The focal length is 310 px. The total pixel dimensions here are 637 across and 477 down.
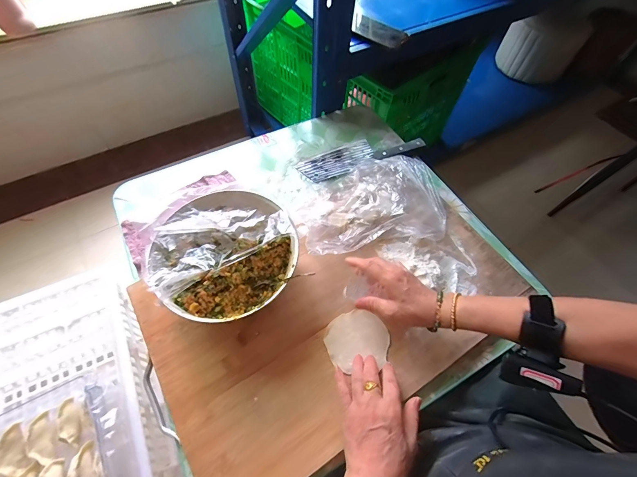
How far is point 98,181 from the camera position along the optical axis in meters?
1.23

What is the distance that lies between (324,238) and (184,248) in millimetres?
207

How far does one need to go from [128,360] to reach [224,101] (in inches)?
40.25

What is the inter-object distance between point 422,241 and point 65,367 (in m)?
0.66

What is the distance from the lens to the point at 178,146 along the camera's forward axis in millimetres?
1304

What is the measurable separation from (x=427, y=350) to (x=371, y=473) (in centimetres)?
19.1

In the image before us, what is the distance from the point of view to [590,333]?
0.993ft

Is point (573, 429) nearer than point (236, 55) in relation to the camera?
Yes

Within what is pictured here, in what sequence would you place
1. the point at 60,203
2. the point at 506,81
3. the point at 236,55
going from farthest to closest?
the point at 506,81
the point at 60,203
the point at 236,55

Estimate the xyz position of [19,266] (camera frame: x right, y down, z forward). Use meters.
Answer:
(-1.011, 0.096, 1.050)

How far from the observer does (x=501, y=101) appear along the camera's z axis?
1.46 meters

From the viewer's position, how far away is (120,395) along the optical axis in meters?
0.51

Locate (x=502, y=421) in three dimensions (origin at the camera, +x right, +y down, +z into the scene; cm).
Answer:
(23.2, 23.1, 39.3)

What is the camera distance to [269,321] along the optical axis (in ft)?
1.53

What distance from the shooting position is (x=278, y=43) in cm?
98.2

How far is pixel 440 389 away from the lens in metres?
0.44

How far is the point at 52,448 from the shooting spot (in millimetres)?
464

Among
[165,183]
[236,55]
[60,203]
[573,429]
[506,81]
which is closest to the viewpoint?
[573,429]

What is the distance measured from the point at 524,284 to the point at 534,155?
1.40 meters

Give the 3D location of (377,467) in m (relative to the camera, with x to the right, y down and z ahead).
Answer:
(0.062, 0.239, 0.325)

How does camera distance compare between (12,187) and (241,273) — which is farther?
(12,187)

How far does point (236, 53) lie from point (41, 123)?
73.5 centimetres

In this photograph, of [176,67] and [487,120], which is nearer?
[176,67]
